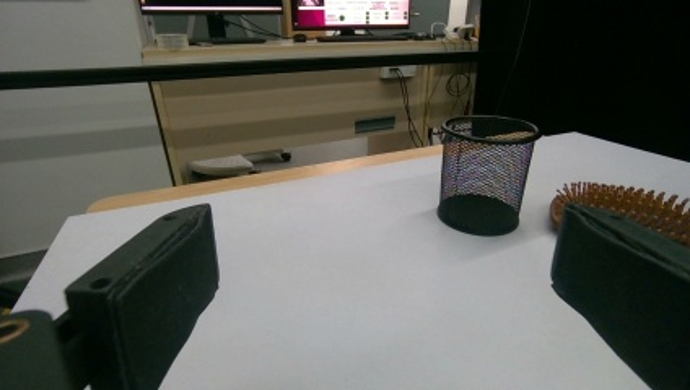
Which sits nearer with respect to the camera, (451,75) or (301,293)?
(301,293)

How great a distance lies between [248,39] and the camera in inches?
60.83

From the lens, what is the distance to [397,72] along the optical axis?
1586mm

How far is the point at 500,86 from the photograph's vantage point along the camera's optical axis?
1454 mm

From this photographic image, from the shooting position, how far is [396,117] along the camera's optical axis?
171.0cm

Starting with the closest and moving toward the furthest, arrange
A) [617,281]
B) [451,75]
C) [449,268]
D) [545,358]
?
[617,281]
[545,358]
[449,268]
[451,75]

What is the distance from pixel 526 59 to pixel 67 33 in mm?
1618

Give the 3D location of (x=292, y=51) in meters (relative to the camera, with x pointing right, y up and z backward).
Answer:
(-0.209, 0.564, -1.377)

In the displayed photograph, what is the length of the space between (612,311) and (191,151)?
1.498 metres

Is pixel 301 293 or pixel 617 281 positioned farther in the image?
pixel 301 293

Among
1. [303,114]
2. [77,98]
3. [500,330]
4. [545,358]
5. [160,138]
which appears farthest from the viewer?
[303,114]

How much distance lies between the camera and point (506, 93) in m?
1.433

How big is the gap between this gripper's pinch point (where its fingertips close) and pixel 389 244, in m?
0.225

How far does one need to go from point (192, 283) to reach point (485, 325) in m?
0.218

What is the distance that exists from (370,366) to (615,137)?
4.898 ft

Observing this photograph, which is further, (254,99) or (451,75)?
(451,75)

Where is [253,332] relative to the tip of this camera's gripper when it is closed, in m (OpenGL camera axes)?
(-0.072, -0.085, -0.123)

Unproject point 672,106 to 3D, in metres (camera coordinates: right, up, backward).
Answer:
(1.038, 0.282, -1.113)

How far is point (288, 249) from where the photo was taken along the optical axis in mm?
327

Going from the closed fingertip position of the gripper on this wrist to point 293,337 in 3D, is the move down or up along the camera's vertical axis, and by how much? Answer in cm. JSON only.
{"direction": "down", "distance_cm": 8.6}

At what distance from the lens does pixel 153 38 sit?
159.7 cm

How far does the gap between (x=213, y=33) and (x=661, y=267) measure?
191.6 centimetres

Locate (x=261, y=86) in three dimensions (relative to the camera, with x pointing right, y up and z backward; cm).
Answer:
(-33.4, 42.9, -139.6)

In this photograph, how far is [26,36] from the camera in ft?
3.506

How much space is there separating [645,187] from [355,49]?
125.1 cm

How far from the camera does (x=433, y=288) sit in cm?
27.5

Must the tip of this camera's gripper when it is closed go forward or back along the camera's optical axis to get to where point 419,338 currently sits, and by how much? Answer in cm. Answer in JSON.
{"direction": "forward", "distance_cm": 11.7}
